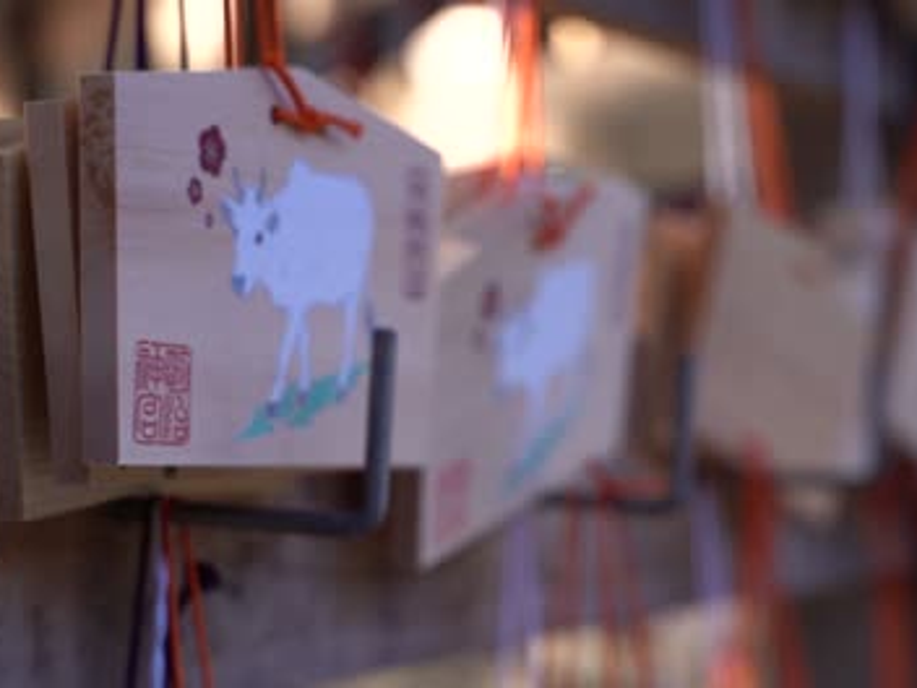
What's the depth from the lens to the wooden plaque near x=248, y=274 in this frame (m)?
Roughly 0.49 m from the viewpoint.
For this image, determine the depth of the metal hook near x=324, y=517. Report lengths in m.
Roughly 0.53 m from the viewpoint.
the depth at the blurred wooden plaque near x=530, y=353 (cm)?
The depth is 63 cm.
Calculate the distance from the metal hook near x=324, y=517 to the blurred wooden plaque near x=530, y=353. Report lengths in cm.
Straight line: 11 cm.
